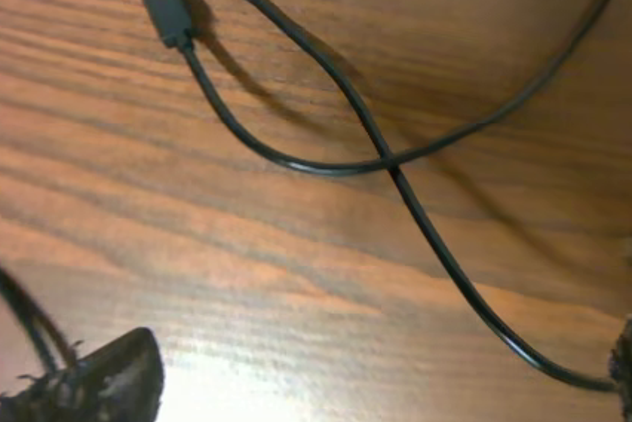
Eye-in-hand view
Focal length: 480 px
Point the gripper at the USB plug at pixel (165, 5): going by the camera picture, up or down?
up
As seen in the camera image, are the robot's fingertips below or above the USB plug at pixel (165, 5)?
below
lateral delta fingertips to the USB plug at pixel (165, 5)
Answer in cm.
8.6 left
